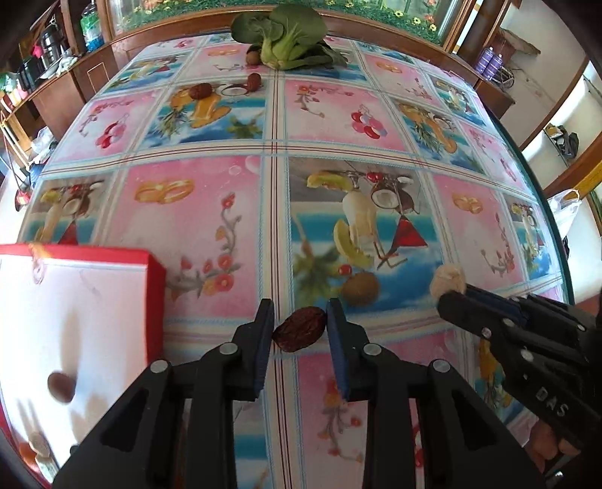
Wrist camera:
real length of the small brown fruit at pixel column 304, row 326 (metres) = 0.029
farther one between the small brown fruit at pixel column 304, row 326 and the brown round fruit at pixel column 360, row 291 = brown round fruit
